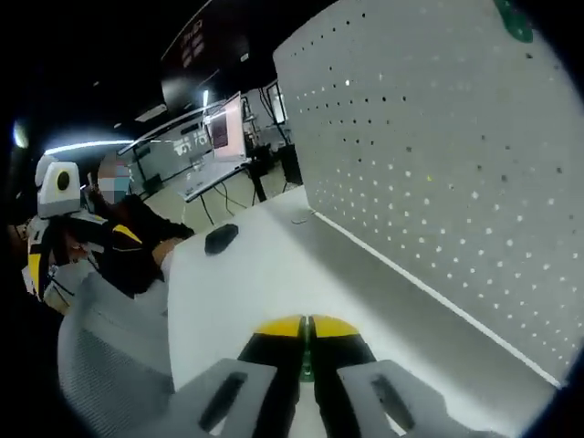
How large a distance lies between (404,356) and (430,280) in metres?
0.104

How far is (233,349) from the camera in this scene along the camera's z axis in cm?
20.8

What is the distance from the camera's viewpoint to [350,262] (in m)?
0.304

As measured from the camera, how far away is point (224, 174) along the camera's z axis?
573 millimetres

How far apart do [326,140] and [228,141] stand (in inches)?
20.85

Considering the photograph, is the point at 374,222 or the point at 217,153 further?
the point at 217,153

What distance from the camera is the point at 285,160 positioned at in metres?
2.669

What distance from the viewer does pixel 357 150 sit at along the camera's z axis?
0.233m

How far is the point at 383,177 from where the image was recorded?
0.215m

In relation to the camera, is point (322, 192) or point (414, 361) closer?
point (414, 361)

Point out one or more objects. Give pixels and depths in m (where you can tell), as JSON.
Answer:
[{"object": "white pegboard", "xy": [438, 172], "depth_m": 0.145}, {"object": "small green hook", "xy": [307, 364]}]

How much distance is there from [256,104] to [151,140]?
3.660 meters

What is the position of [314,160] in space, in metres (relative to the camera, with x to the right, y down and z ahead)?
(0.018, -0.118, 0.342)

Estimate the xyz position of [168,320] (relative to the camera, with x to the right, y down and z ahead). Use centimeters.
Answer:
(-24.9, 17.7, 25.5)

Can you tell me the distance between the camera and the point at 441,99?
0.343ft

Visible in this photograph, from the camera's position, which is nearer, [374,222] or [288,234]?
[374,222]

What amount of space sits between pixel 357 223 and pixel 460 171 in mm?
201

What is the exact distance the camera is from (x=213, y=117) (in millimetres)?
700
